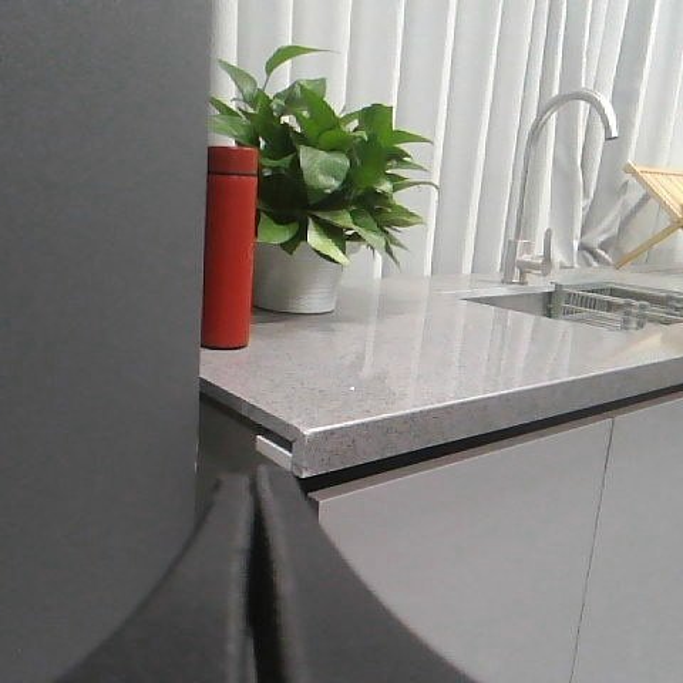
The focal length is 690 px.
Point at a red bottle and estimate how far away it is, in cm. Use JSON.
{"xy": [229, 245], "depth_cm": 80.4}
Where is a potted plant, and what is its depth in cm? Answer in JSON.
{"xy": [313, 158], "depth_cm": 96.1}
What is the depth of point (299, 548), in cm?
8.8
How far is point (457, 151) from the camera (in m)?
1.582
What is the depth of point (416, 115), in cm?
147.7
